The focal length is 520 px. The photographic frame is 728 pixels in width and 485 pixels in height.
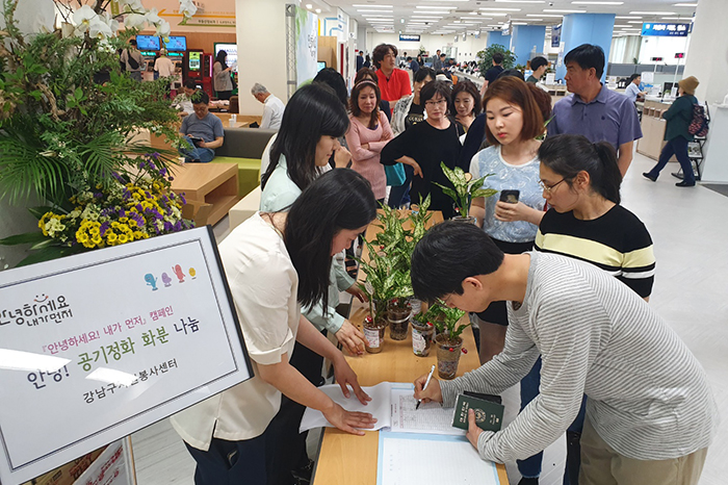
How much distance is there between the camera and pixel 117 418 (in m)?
1.10

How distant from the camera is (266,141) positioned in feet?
22.5

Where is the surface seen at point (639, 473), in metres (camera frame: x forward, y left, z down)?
(1.37, -0.73, 0.61)

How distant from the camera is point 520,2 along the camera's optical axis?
1328cm

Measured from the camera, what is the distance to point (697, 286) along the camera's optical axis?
4406mm

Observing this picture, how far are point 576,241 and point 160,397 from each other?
55.8 inches

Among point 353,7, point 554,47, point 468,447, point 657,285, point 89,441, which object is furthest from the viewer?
point 554,47

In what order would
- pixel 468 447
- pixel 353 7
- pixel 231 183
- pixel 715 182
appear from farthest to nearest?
pixel 353 7 > pixel 715 182 > pixel 231 183 > pixel 468 447

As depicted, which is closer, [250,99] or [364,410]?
[364,410]

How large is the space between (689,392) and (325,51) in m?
11.8

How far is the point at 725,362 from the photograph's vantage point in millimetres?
3322

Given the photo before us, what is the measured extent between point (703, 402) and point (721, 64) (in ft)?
28.0

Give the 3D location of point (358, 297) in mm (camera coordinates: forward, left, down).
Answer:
(2217, 25, 234)

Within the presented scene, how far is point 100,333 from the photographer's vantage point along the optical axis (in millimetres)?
1095

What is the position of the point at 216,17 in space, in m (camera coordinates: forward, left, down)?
(10.69, 3.04, -4.66)

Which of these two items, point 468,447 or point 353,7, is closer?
point 468,447

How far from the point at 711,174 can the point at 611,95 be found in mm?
5733

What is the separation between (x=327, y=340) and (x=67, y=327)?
88cm

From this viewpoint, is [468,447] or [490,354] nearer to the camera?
[468,447]

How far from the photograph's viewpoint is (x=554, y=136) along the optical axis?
1920 mm

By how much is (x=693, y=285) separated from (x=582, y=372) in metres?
3.96

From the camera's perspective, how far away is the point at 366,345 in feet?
6.24

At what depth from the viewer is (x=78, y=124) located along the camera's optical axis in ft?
4.95
